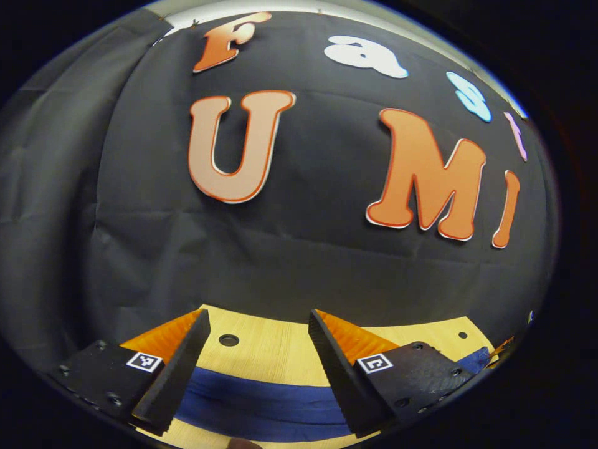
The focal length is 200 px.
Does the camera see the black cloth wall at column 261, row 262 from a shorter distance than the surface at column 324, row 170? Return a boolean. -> false
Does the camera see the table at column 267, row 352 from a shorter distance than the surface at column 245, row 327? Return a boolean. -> true
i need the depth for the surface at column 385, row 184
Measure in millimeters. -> approx. 375 mm
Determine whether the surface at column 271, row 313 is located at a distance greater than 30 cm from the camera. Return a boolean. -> true
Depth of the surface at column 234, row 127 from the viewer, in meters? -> approx. 0.376 m
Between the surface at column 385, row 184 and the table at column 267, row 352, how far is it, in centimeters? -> approx. 53.4 cm
